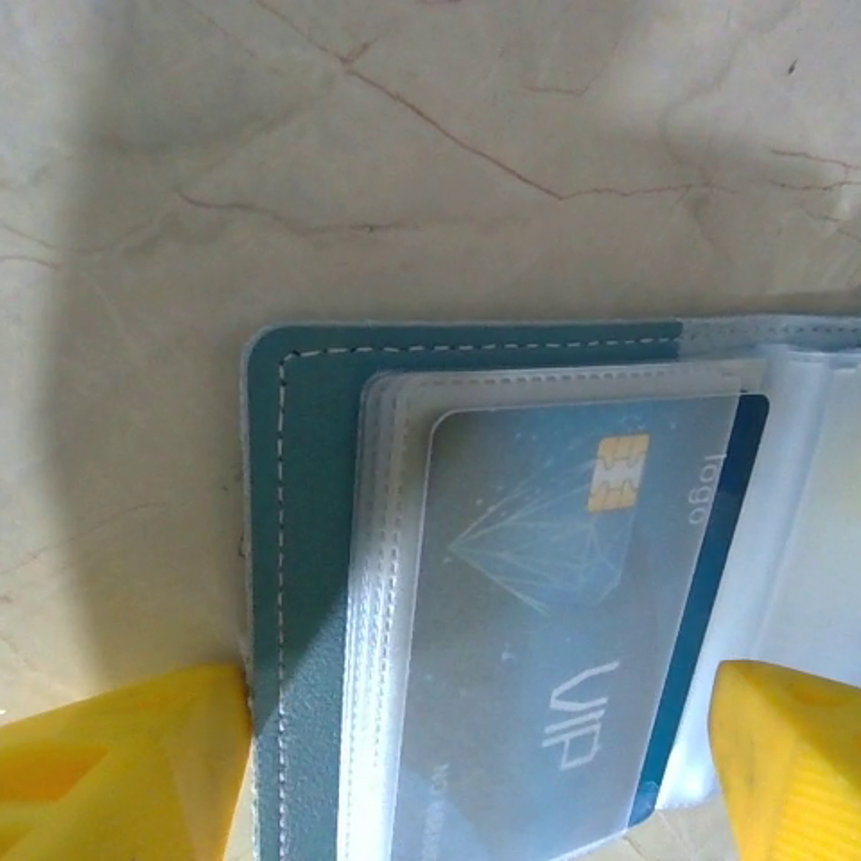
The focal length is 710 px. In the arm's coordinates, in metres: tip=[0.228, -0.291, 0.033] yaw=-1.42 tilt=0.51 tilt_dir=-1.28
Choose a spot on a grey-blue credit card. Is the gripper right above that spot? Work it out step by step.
Grey-blue credit card: at (567, 512)
Where the gripper would land: (463, 680)
Error right in the picture ≈ 0.015 m
Error up in the picture ≈ 0.023 m
Picture right, in the arm's axes = (cos(yaw), sin(yaw)) = (cos(-1.42), sin(-1.42)) = (0.150, -0.989)
Picture up, in the arm's axes = (-sin(yaw), cos(yaw)) = (0.989, 0.150)
Move = error right * picture right + error up * picture up = 0.015 * (0.150, -0.989) + 0.023 * (0.989, 0.150) = (0.025, -0.011) m
Goal = tip + move = (0.228, -0.291) + (0.025, -0.011) = (0.253, -0.302) m
Distance to move = sqrt(0.025^2 + (-0.011)^2) = 0.027 m
Lined up (within 0.02 m)? 0.027 >= 0.02, so no
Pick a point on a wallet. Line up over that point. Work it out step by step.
Wallet: at (521, 530)
Where the gripper would land: (463, 680)
Error right in the picture ≈ 0.007 m
Error up in the picture ≈ 0.022 m
Picture right, in the arm's axes = (cos(yaw), sin(yaw)) = (cos(-1.42), sin(-1.42)) = (0.150, -0.989)
Picture up, in the arm's axes = (-sin(yaw), cos(yaw)) = (0.989, 0.150)
Move = error right * picture right + error up * picture up = 0.007 * (0.150, -0.989) + 0.022 * (0.989, 0.150) = (0.023, -0.004) m
Goal = tip + move = (0.228, -0.291) + (0.023, -0.004) = (0.251, -0.295) m
Distance to move = sqrt(0.023^2 + (-0.004)^2) = 0.023 m
Lined up before moving (within 0.02 m)? 0.023 >= 0.02, so no
